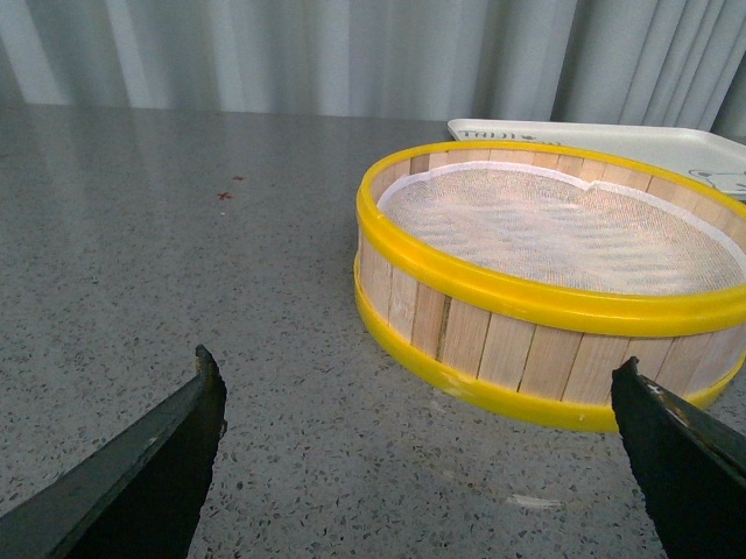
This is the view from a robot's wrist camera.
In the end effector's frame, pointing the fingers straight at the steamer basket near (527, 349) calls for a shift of 5.3 cm to the right and 4.6 cm down.
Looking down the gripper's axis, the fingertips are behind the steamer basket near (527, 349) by 7.1 cm.
